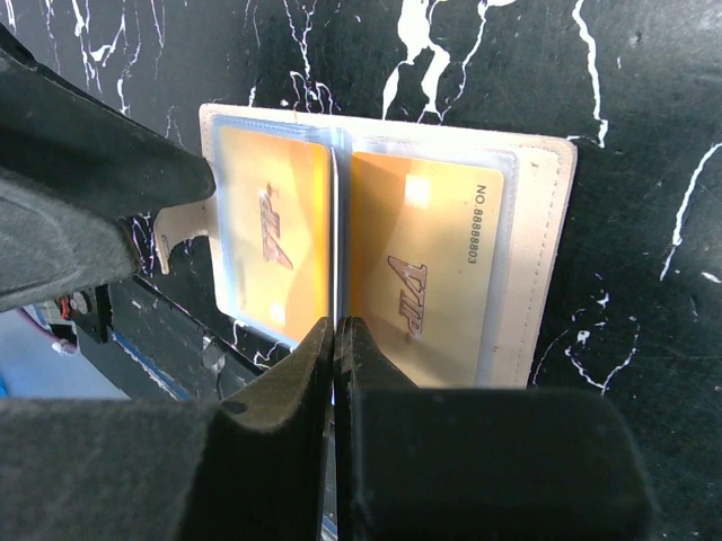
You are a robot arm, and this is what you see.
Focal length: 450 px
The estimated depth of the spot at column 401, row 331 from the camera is 6.5in.
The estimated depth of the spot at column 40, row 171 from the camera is 6.4in.
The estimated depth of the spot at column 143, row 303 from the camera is 11.9in.
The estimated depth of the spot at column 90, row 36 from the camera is 9.3in.
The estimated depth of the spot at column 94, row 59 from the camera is 9.5in.
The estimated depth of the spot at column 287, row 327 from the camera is 7.9in.
